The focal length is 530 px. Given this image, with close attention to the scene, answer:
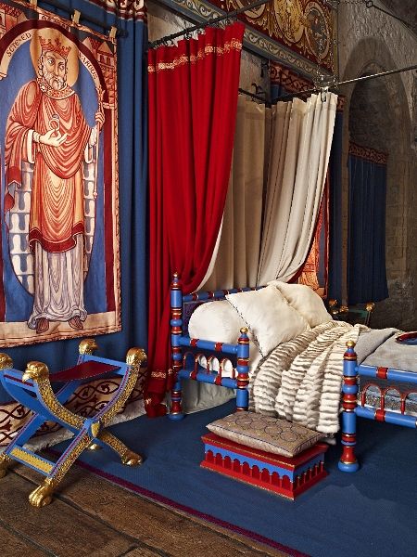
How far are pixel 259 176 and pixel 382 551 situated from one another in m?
3.08

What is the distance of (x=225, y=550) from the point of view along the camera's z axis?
216 cm

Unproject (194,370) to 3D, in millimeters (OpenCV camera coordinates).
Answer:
(-97, 625, 3602)

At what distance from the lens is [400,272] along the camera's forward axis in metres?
7.71

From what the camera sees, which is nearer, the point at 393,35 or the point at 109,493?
the point at 109,493

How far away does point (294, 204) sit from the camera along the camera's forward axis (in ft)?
14.5

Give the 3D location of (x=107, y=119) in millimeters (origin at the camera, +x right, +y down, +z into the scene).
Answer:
(-663, -1038, 3471)

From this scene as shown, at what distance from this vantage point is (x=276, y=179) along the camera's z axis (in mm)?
4570

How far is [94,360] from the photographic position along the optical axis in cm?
319

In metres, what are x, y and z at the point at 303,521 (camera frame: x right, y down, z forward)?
(0.43, 1.10, 2.40)

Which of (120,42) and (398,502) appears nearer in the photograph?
(398,502)

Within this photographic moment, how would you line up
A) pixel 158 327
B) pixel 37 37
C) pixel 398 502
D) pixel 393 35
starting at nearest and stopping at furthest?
pixel 398 502 < pixel 37 37 < pixel 158 327 < pixel 393 35

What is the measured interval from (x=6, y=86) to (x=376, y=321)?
5872 millimetres

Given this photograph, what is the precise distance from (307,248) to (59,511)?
2830mm

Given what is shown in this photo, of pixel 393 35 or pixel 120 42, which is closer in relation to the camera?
pixel 120 42

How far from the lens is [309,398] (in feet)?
9.94

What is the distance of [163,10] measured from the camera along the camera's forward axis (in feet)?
12.8

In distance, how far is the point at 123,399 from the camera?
2.95 m

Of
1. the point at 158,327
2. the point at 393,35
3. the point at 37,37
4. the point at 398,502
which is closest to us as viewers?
the point at 398,502

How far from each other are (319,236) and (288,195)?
1209 mm

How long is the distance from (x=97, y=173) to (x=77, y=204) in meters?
0.26

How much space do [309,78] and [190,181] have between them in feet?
8.91

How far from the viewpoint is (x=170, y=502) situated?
100 inches
